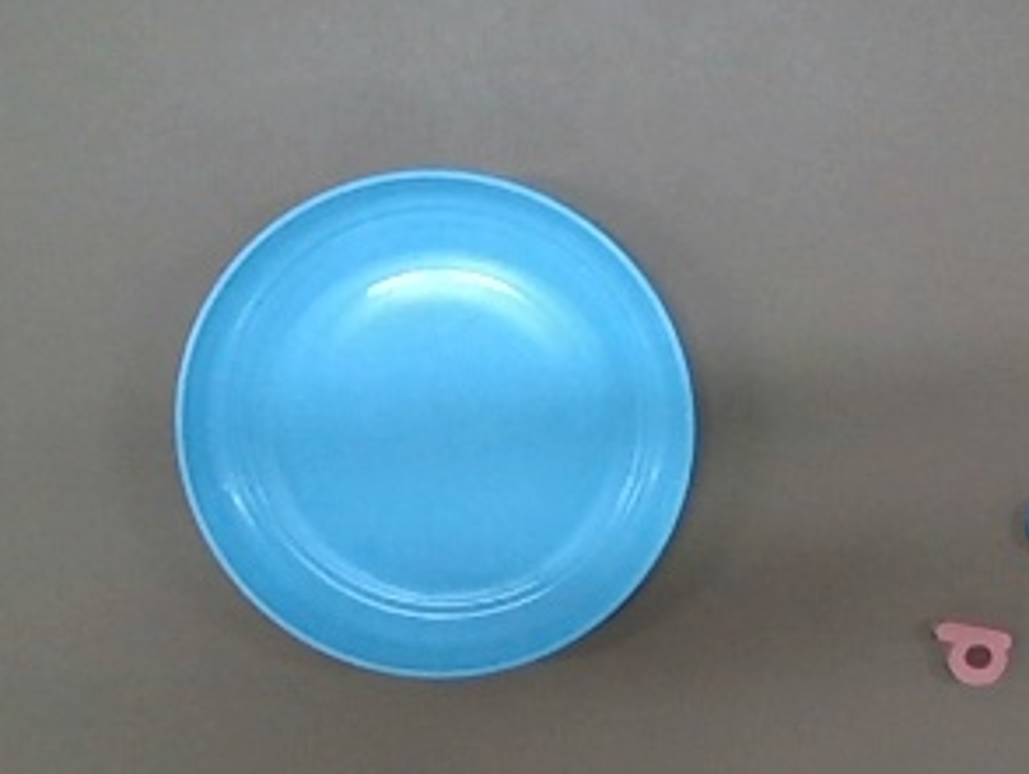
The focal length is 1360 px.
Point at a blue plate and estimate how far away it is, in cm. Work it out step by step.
Pixel: (432, 415)
Edge pixels: (176, 425), (691, 425)
Apparent size = 691 - 176 = 515 px
Actual size ≈ 19.6 cm
Depth = focal length * actual size / apparent size = 1360 * 19.6 / 515 = 51.8 cm
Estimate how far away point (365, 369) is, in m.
0.533
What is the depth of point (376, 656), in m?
0.536
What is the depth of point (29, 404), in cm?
53.4
